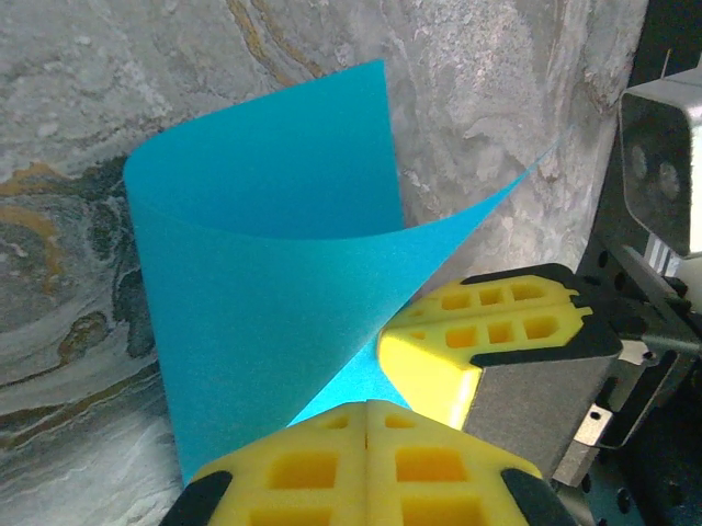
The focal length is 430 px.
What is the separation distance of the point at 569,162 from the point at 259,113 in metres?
0.233

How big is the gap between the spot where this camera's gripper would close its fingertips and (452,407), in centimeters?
4.4

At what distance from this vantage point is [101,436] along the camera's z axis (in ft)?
0.282

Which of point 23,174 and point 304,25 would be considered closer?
point 23,174

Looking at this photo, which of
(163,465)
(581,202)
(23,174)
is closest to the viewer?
(23,174)

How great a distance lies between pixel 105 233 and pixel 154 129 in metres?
0.021

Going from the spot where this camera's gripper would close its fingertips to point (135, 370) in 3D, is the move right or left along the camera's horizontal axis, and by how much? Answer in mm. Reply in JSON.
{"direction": "left", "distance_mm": 47}

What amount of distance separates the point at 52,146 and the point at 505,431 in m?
0.130

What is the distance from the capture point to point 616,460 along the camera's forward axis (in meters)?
0.132

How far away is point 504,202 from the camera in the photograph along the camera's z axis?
205mm

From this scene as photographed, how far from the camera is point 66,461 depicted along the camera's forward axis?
82 mm

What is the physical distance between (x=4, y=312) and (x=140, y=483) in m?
0.050

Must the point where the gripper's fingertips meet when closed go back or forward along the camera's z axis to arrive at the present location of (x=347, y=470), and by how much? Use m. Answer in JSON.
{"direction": "back", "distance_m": 0.029}

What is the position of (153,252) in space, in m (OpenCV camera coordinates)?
(-0.037, -0.002, 0.079)

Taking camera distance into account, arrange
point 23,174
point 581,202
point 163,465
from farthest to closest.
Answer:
point 581,202
point 163,465
point 23,174

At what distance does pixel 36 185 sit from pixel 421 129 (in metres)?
0.109

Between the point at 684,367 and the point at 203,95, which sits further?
the point at 684,367

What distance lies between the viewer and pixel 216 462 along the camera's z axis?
67 millimetres

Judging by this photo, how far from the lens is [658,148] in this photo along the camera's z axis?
4.40 inches

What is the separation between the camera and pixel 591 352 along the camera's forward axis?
0.373 feet

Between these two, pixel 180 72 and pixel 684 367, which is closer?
pixel 180 72

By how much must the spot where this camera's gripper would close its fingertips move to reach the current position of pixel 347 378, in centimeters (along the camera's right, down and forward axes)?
(-0.4, 0.3, 5.0)

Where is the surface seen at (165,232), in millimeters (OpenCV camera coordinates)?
(-34, -6, 77)

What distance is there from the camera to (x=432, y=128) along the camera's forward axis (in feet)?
0.482

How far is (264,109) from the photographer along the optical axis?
95 mm

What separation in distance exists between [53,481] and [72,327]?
31 mm

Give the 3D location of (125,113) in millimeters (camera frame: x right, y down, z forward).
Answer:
(-41, -27, 75)
